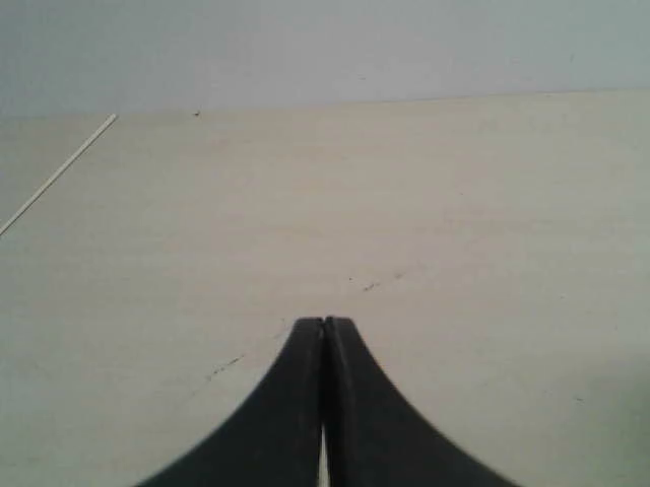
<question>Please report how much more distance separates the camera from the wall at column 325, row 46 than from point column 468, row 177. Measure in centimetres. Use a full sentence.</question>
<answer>The wall at column 325, row 46 sits deeper in the scene than point column 468, row 177, by 13.4 centimetres.</answer>
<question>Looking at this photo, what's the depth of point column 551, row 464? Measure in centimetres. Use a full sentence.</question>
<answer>The photo places point column 551, row 464 at a depth of 25.7 centimetres.</answer>
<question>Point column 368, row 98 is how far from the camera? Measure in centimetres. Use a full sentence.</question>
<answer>The photo places point column 368, row 98 at a depth of 66.1 centimetres.</answer>
